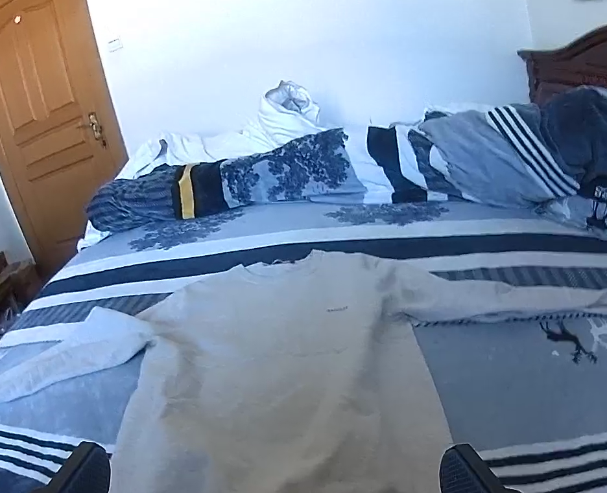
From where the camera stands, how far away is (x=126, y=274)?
960mm

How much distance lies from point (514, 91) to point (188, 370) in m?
2.29

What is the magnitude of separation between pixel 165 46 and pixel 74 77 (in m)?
0.59

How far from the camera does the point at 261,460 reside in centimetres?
38.2

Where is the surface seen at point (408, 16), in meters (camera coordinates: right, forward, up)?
(0.573, 1.857, 1.278)

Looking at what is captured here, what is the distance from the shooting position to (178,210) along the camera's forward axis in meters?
1.25

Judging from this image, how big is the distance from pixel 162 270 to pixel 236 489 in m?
0.68

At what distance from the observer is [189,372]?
536mm

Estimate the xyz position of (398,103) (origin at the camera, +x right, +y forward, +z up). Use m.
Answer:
(0.517, 2.050, 0.800)

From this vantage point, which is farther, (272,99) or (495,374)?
(272,99)

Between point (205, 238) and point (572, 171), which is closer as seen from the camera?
point (572, 171)

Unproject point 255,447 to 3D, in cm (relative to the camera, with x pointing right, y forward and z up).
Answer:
(-5.3, 40.2, -22.3)

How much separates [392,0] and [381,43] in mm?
275

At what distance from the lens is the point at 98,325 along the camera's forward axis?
26.50 inches

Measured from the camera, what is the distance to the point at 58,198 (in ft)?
7.52

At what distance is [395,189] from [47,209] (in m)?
2.32

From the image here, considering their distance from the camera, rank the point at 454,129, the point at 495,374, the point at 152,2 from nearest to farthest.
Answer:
the point at 495,374 < the point at 454,129 < the point at 152,2

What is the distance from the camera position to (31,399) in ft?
1.77

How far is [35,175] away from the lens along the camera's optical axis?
2.22 meters

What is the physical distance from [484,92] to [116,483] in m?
2.36

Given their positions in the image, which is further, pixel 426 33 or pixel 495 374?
pixel 426 33

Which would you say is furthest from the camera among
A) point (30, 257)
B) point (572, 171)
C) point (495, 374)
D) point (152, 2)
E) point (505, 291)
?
point (30, 257)

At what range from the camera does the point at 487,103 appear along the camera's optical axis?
2.01 metres
